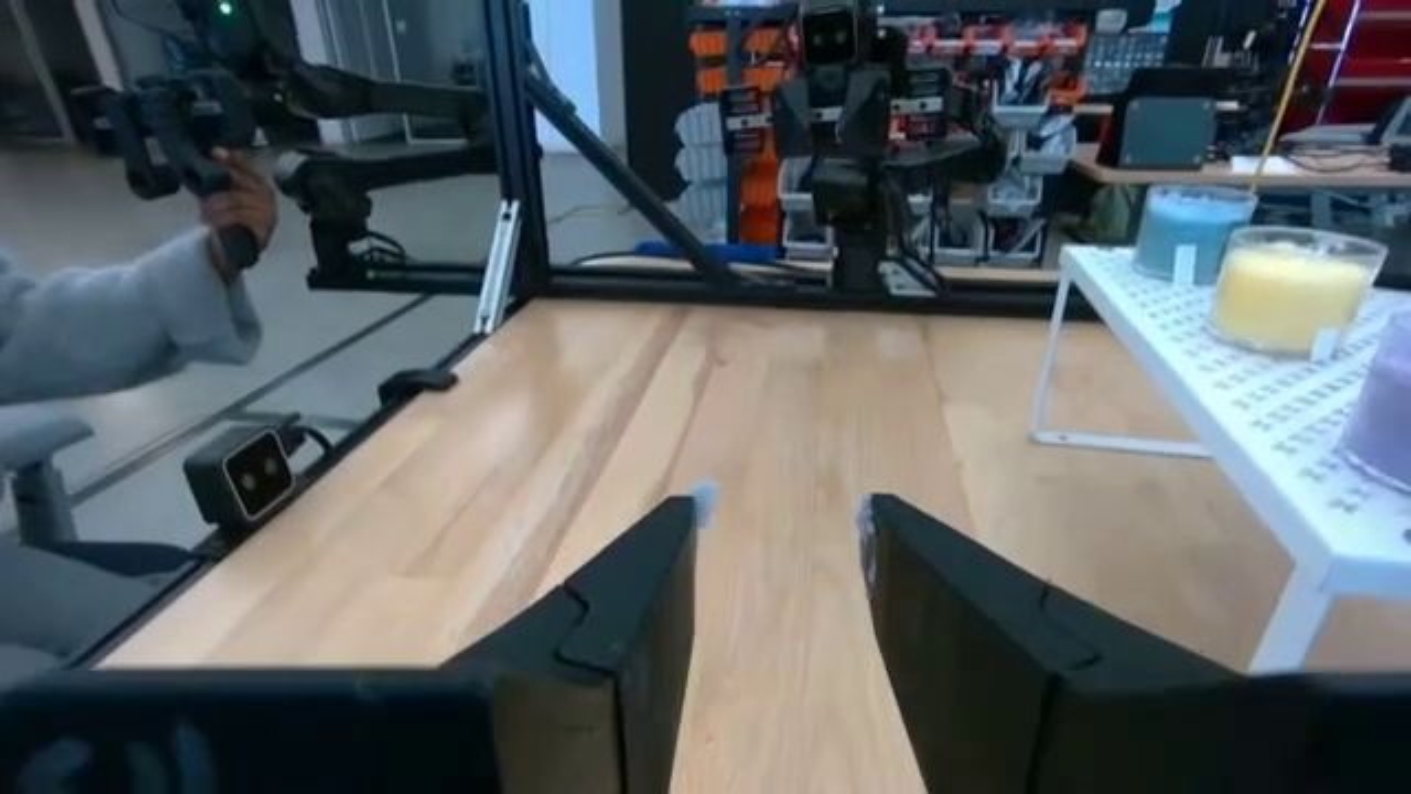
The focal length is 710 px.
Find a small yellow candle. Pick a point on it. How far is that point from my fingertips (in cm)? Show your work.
Where the fingertips would meet: at (778, 525), depth ≈ 10.9 cm
Small yellow candle: at (1290, 294), depth ≈ 27.8 cm
Ahead = object depth - fingertip depth = 27.8 - 10.9 = 16.9 cm
Right of the fingertips ≈ 21.9 cm
Down from the fingertips ≈ -6.2 cm
Straight-line distance = √(ahead² + right² + down²) = √(16.9² + 21.9² + (-6.2)²) = 28.3 cm
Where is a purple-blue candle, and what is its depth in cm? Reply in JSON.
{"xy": [1379, 426], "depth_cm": 20.5}
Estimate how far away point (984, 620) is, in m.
0.068
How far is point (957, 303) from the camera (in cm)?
73.1
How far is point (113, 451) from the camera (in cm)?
232.1
